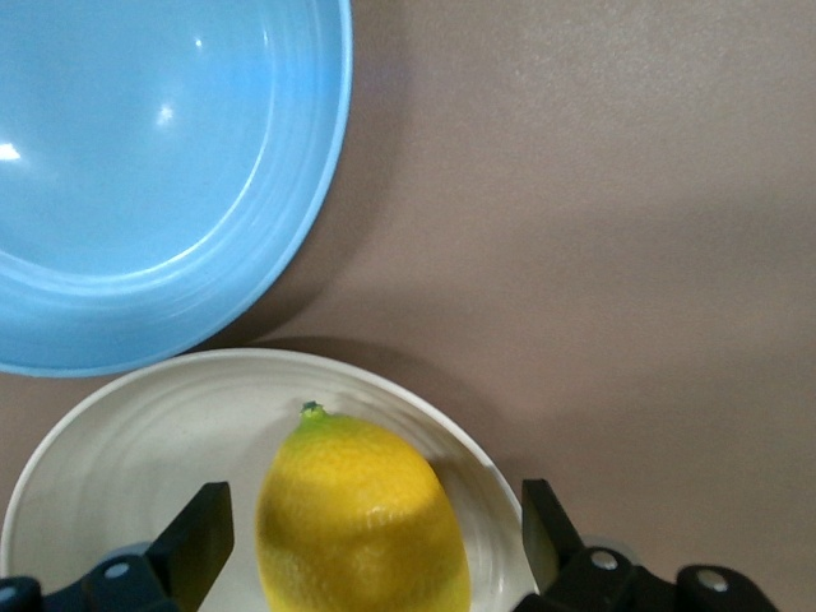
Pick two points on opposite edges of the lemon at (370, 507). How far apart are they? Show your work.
Real size ≈ 6.2 cm
Edges: (256, 507), (451, 507)
Apparent size = 451 − 256 = 195 px
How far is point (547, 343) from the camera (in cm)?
17.4
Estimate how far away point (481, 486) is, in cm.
17.2
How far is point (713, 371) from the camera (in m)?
0.172
